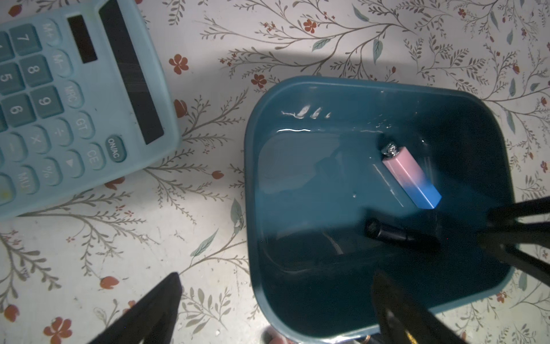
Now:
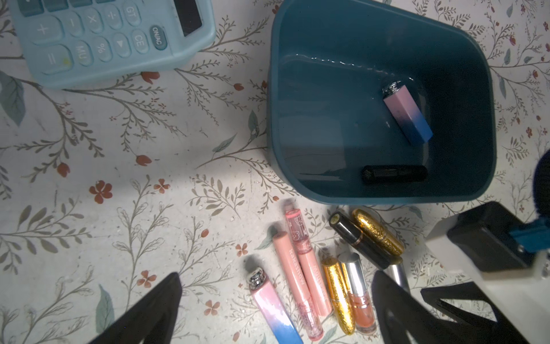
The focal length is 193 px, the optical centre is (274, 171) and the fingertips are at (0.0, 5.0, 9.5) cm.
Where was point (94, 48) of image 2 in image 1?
[39, 172]
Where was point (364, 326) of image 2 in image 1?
out of view
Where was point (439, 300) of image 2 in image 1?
out of view
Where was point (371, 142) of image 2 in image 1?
[373, 212]
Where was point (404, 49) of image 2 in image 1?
[400, 110]
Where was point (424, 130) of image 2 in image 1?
[430, 195]
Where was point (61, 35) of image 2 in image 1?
[1, 162]
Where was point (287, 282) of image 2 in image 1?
out of view
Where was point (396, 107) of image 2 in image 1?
[397, 171]
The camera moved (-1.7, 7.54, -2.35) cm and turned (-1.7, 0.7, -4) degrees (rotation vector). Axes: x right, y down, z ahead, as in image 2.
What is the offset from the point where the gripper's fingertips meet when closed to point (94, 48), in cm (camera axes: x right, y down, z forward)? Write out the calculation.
Same point in image 1: (39, 172)
Lens distortion: small
Corrected for the turn = (39, 172) rotated by (1.7, -0.7, 4) degrees = (33, 149)
Shift in y = 149 − 48 = 101 px
Pixels from centre = 149 − 171 = -22 px
Depth = (focal length × move down − pixels from centre × move ahead) ÷ shift = (193 × 7.54 − (-22) × (-2.35)) ÷ 101 = (1455.22 − 51.7) ÷ 101 = 1403.52 ÷ 101 = 13.9 cm
Right of the camera ≈ -13.0 cm
Down from the camera ≈ -8.3 cm
From the fingertips = (right, down, depth) − fingertips = (-13.0, -8.3, 13.9) − (0.0, 5.0, 9.5) = (-13.0, -13.3, 4.4) cm
Would closing now pinch that exact spot? no
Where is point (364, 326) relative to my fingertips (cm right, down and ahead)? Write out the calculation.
Same point in image 1: out of view, so can't triangulate
Depth ≈ 19.9 cm
Right of the camera ≈ 9.3 cm
Down from the camera ≈ 15.0 cm
From the fingertips = (right, down, depth) − fingertips = (9.3, 15.0, 19.9) − (0.0, 5.0, 9.5) = (9.3, 10.0, 10.4) cm
Would closing now pinch that exact spot? no
